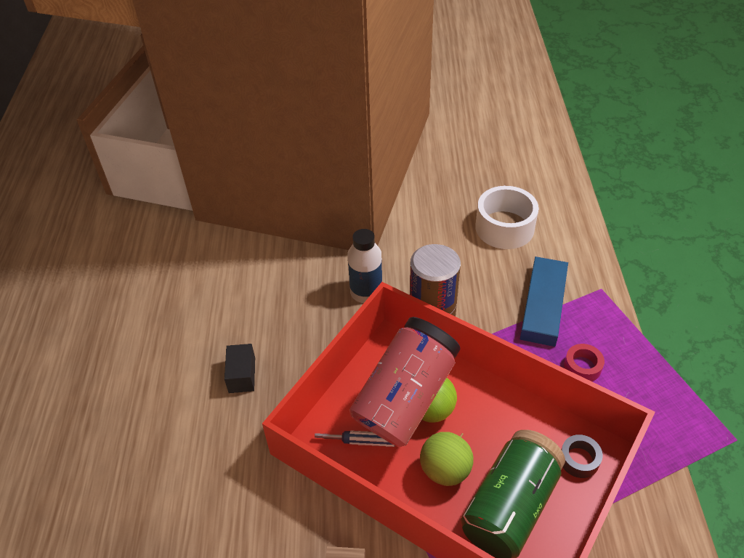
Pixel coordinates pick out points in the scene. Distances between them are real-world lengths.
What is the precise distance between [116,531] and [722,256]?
68.52 inches

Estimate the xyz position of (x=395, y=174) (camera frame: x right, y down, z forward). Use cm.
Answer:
(3.8, -16.8, 118.4)

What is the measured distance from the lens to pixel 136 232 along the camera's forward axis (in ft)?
3.911

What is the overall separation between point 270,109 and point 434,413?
1.481ft

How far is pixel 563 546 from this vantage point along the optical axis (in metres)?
0.836

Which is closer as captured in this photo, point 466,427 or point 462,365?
point 466,427

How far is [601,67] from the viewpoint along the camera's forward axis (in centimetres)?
262.4

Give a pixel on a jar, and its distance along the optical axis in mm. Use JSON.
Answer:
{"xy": [514, 494], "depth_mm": 802}

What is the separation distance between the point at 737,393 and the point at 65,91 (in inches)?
63.66

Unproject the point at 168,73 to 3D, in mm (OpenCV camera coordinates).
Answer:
(-273, -276, 991)

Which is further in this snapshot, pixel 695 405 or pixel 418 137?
pixel 418 137

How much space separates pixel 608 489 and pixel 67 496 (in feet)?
2.134

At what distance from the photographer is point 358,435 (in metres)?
0.917

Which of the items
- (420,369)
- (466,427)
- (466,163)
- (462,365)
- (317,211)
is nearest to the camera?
(420,369)

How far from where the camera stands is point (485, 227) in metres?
1.135

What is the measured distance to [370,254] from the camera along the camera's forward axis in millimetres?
1017

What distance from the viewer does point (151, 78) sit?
1269mm

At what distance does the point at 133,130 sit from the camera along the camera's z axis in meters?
1.246
